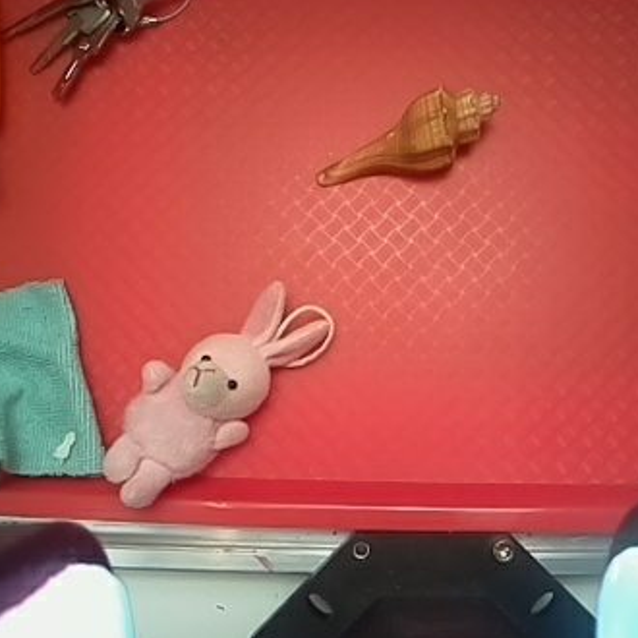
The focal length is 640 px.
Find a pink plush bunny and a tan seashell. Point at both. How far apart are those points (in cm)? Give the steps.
Pink plush bunny: pixel (205, 395), depth: about 25.9 cm
Tan seashell: pixel (412, 138), depth: about 28.2 cm
Offset across the image: about 14.1 cm
Depth offset = 28.2 - 25.9 = 2.3 cm
Straight-line distance = sqrt(offset across the image^2 + depth offset^2) = sqrt(14.1^2 + 2.3^2) = 14.3 cm
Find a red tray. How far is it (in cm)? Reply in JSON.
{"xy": [563, 304], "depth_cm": 29.1}
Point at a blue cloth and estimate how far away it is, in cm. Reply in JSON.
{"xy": [16, 376], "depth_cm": 29.2}
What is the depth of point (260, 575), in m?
0.287
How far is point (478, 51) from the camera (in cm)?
30.6
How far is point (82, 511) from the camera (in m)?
0.275
